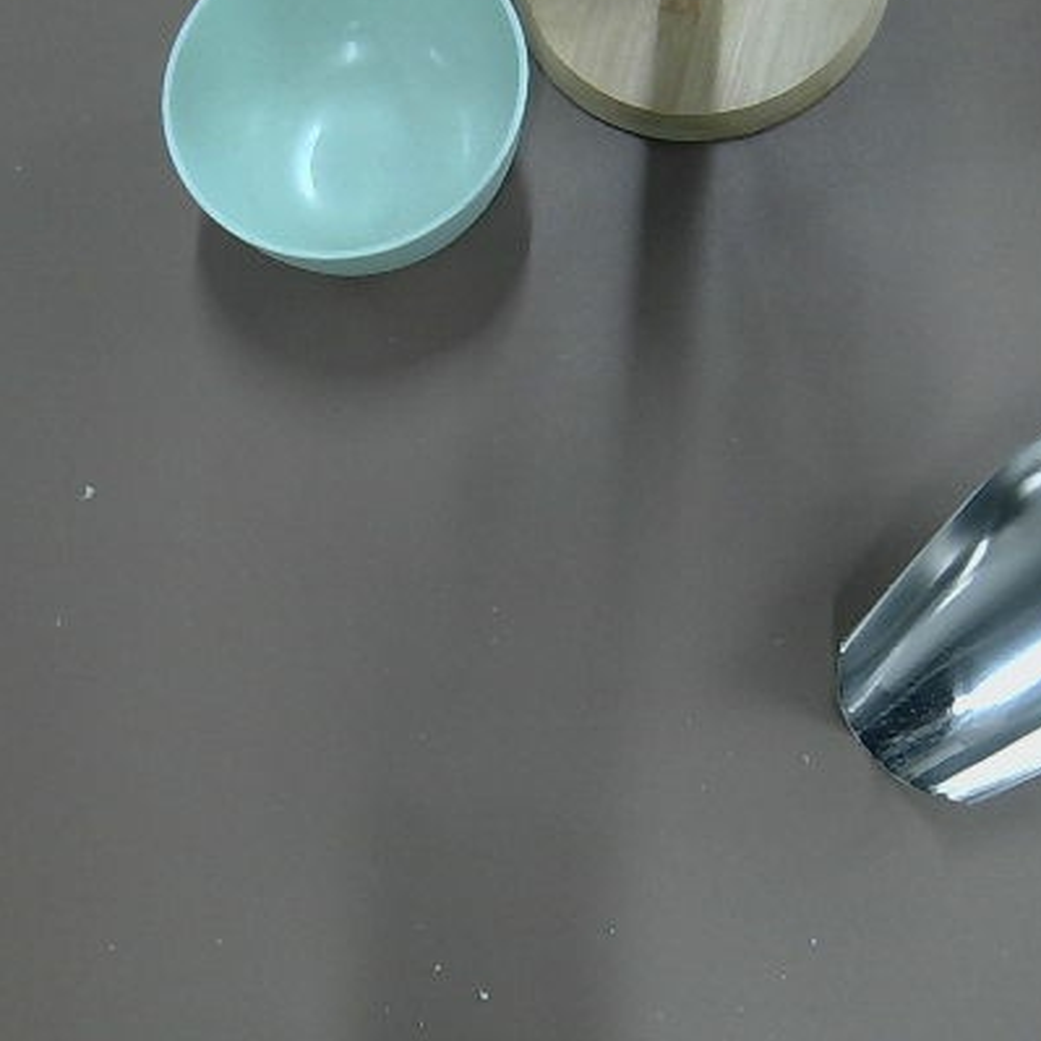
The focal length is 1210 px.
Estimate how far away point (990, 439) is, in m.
0.45
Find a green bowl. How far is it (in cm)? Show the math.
Location: (345, 95)
Edge pixels: (163, 116), (523, 116)
Size in pixels = 523 − 163 = 360 px
Real size ≈ 13.2 cm
Distance = focal length × real size / size in pixels = 1210 × 13.2 / 360 = 44.4 cm
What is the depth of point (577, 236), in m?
0.48
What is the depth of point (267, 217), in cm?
46.7
